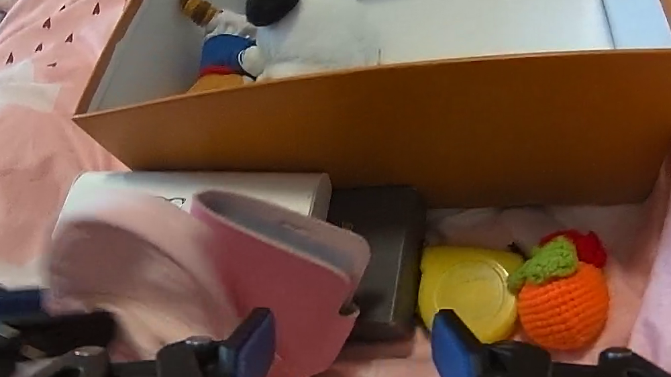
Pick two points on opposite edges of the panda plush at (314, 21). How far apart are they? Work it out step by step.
Physical span: about 6.3 cm
Endpoints: (256, 29), (366, 14)
Apparent span = sqrt((366 - 256)^2 + (29 - 14)^2) = 111 px
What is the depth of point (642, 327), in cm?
17.7
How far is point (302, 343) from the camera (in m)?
0.207
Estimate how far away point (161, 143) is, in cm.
24.7
